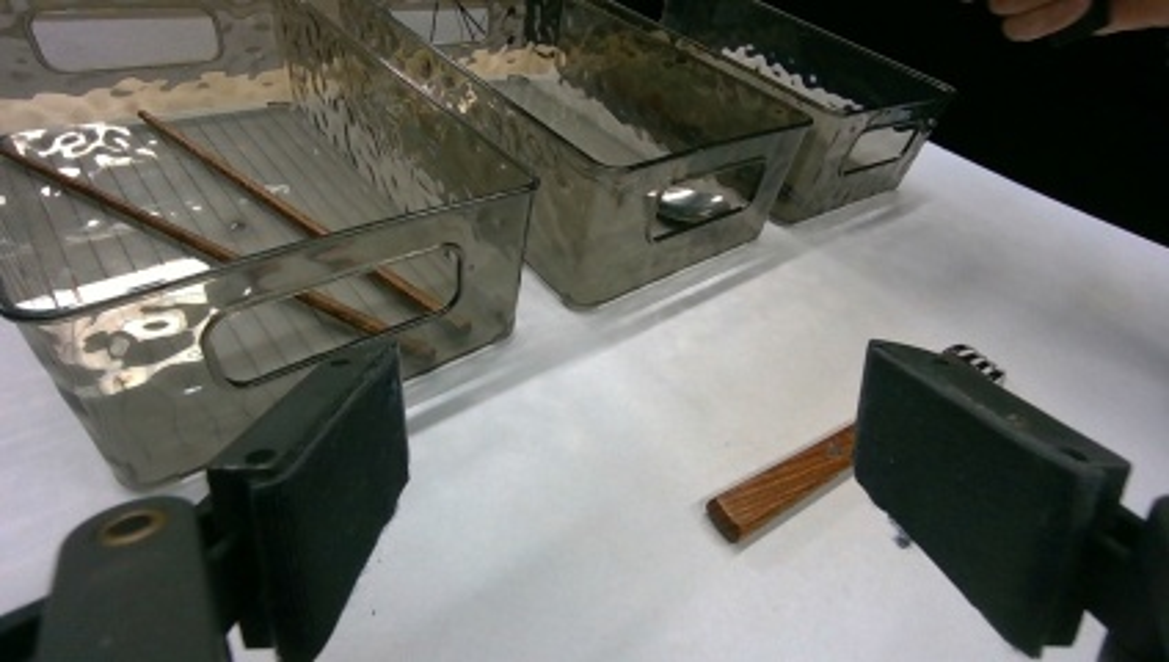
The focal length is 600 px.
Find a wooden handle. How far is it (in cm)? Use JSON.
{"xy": [773, 489], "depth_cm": 21.6}
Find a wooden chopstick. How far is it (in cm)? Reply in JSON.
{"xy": [180, 235], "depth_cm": 26.9}
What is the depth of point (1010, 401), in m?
0.075
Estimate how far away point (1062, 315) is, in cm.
36.2
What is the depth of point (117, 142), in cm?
32.4
